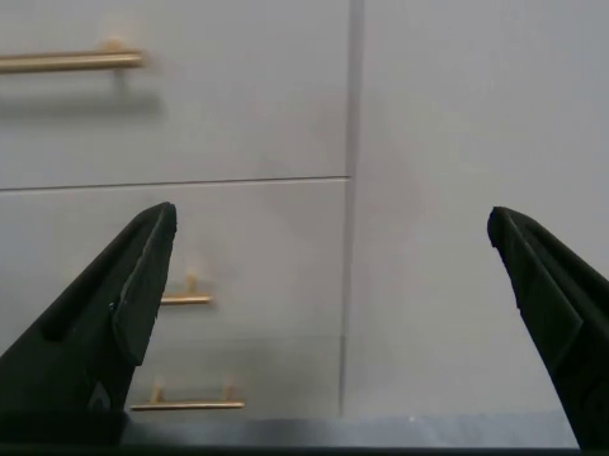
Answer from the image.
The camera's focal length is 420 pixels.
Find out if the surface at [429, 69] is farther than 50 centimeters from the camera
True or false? false
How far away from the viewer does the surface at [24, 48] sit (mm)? 289 millimeters
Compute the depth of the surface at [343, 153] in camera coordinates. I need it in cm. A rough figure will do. 36 centimeters
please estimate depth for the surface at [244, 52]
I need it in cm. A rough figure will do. 30 centimeters
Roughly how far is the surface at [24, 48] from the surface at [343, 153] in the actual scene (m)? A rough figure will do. 0.25 meters
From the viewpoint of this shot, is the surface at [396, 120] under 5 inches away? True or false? false
